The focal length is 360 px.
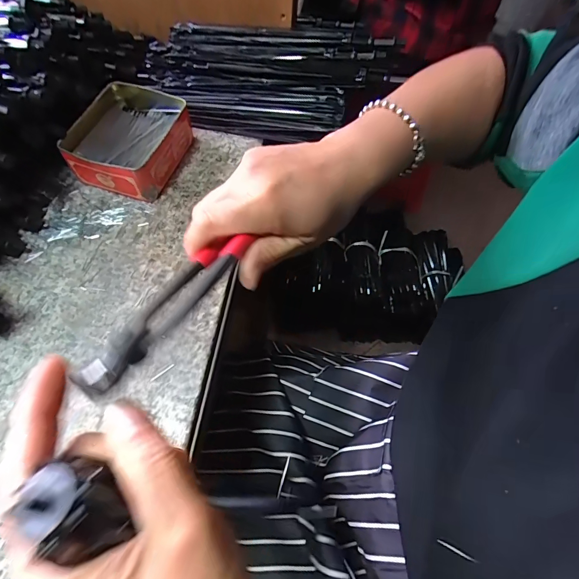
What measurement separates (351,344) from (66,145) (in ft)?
3.155

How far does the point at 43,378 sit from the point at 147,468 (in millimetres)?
55

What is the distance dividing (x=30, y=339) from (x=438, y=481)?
352 millimetres

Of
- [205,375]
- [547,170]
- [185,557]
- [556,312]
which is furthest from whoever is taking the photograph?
[205,375]

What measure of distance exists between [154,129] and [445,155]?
0.317 metres

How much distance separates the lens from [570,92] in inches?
9.52

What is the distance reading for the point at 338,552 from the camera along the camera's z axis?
341 mm

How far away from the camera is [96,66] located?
18.07 inches

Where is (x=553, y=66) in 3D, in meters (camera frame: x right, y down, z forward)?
(0.189, -0.159, 0.254)

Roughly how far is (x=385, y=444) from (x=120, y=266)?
1.039 feet

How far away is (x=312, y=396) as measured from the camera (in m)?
0.453

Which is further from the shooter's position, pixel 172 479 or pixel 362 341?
pixel 362 341

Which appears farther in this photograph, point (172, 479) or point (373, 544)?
point (373, 544)

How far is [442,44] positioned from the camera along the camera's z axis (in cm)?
82.4

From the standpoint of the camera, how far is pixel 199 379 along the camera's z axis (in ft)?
1.023

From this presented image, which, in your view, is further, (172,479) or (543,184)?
(543,184)

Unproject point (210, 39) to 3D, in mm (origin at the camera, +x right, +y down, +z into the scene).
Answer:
(-103, -327, 466)

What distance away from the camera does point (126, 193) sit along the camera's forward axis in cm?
39.1

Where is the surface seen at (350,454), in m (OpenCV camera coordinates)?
(0.066, 0.179, 0.387)

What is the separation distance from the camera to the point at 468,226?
1201 millimetres

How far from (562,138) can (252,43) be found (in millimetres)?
377

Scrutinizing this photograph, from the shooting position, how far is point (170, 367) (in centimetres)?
31.5

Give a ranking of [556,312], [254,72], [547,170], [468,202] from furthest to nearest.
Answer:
1. [468,202]
2. [254,72]
3. [547,170]
4. [556,312]
